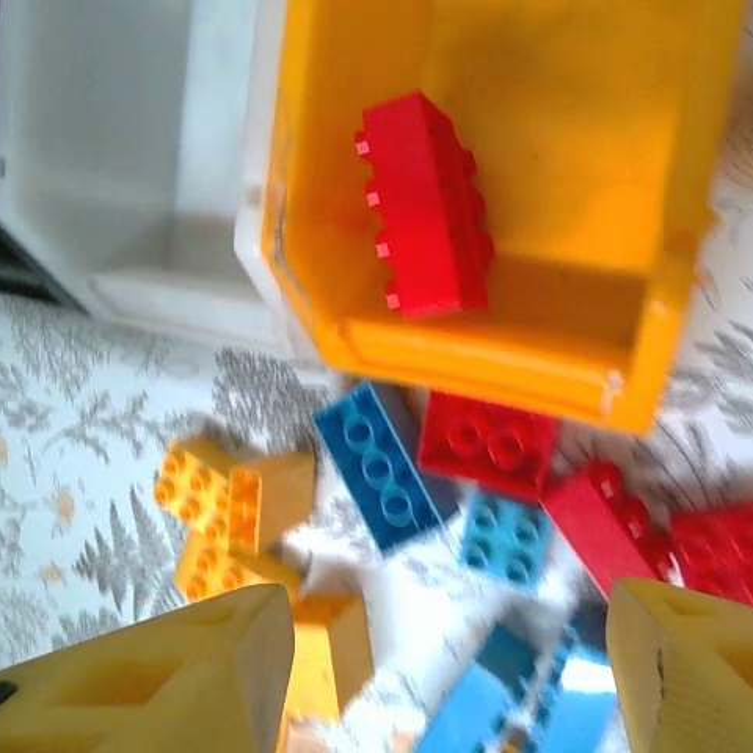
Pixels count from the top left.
Q1. which direction should the robot hand go, and how much, to face the red lego located at x=435, y=247 straight on
Give it in m. Roughly is fine. Reply in plain English.
A1. The horizontal and vertical correction to target the red lego located at x=435, y=247 is 0.00 metres left and 0.03 metres up.

Q2. How do I reposition the tool tip sideways and up or down so it's aimed at the orange-yellow bin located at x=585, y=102? Give it in m. Roughly is fine. Reply in plain English.
A2. Lining up the fingers on the orange-yellow bin means moving them 0.05 metres right and 0.07 metres up.

Q3. Relative to the gripper, how far over to the left or right is the blue brick located at x=369, y=432? Give it in m. Roughly is fine. Reply in plain English.
A3. The left/right displacement of the blue brick located at x=369, y=432 relative to the tool tip is 0.03 metres left.

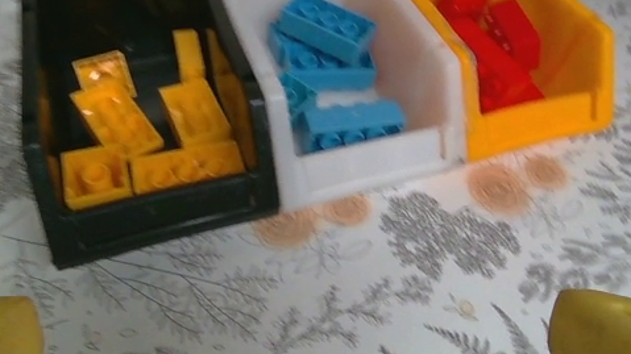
Q4. Relative to the gripper, how far over to the left or right is the orange-yellow bin located at x=575, y=75? Give it in m. Roughly is fine. Reply in plain English.
A4. The left/right displacement of the orange-yellow bin located at x=575, y=75 relative to the tool tip is 0.20 metres right.

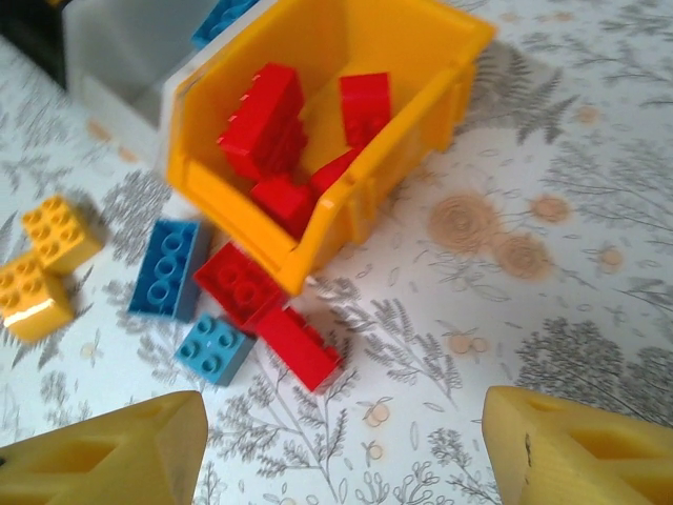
Q5. Relative to the gripper, how far over to the left or right is the orange-yellow bin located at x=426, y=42? Give it in m. Roughly is fine. Reply in plain English.
A5. The left/right displacement of the orange-yellow bin relative to the tool tip is 0.05 metres right.

